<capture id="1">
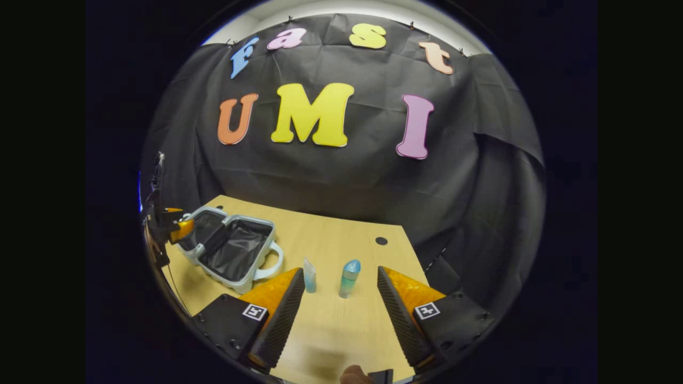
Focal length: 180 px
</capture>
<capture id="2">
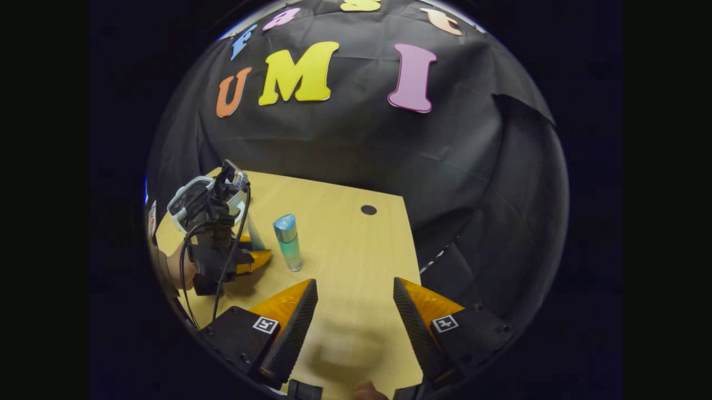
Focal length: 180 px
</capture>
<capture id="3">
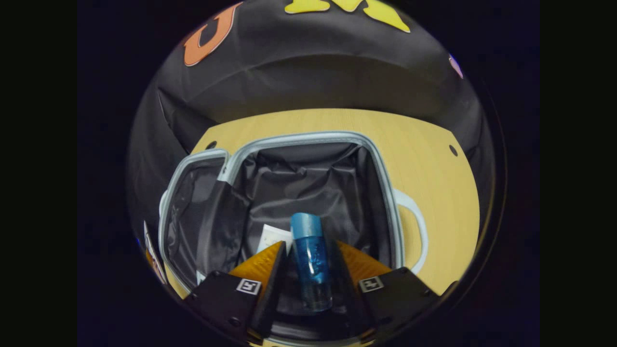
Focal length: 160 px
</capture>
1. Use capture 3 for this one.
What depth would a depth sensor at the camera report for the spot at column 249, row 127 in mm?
About 448 millimeters.
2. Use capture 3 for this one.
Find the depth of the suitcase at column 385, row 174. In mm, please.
About 174 millimeters.
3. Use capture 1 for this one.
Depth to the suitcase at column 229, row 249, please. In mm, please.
About 459 millimeters.
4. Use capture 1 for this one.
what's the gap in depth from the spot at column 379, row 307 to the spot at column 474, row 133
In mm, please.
About 264 millimeters.
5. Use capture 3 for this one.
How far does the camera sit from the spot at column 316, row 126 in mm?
About 409 millimeters.
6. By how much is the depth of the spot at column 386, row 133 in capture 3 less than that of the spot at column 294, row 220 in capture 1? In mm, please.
399 millimeters.
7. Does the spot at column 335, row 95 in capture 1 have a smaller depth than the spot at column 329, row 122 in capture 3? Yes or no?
No.
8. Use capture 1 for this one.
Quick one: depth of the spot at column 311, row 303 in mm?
About 371 millimeters.
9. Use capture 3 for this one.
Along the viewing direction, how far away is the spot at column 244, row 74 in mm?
About 364 millimeters.
